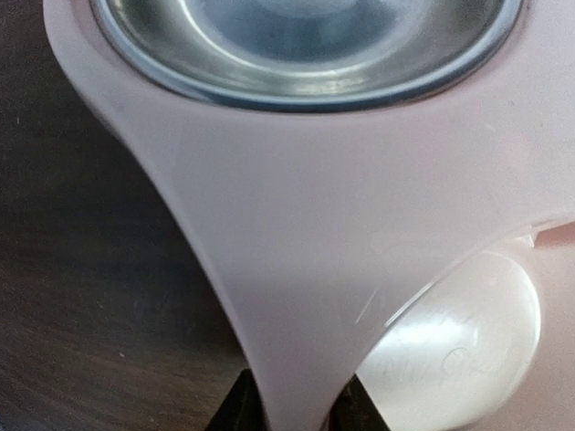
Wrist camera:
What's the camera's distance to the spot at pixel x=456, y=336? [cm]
9.1 centimeters
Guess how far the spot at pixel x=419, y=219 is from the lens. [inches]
2.2 inches
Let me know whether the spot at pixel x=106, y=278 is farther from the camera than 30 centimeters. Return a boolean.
false
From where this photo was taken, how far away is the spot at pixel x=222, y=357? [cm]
11.7 centimeters
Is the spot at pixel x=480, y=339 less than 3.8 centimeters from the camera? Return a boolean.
false
